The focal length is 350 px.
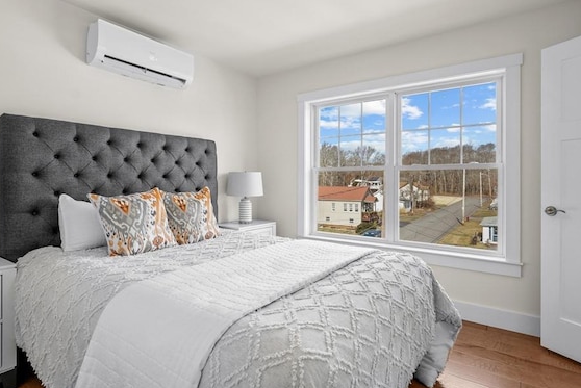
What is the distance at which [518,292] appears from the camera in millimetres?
2710

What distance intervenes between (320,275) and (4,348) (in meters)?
1.72

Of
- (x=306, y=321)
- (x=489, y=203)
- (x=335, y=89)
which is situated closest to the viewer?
(x=306, y=321)

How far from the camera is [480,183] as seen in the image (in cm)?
296

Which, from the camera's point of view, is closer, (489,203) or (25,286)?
(25,286)

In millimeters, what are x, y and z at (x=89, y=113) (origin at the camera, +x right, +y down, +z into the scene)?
(-1489, -592, 2478)

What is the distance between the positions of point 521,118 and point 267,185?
2466 mm

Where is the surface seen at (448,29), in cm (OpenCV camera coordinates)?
(128, -134, 288)

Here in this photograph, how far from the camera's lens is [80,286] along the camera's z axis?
144 cm

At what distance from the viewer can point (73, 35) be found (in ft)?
7.79

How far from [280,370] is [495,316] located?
2550 millimetres

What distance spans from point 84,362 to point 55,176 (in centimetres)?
141

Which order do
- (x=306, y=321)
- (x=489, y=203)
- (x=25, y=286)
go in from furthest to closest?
(x=489, y=203)
(x=25, y=286)
(x=306, y=321)

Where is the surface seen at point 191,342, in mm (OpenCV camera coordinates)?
(-289, 430, 994)

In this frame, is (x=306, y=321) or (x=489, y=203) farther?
(x=489, y=203)

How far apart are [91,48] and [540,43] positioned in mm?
3232

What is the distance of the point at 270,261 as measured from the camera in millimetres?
1722

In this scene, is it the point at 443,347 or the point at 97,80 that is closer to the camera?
the point at 443,347

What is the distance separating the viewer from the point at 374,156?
3.43 metres

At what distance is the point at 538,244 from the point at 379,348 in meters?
2.09

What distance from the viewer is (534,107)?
2608mm

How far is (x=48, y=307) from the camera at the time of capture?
4.99 ft

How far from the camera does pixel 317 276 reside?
145 centimetres
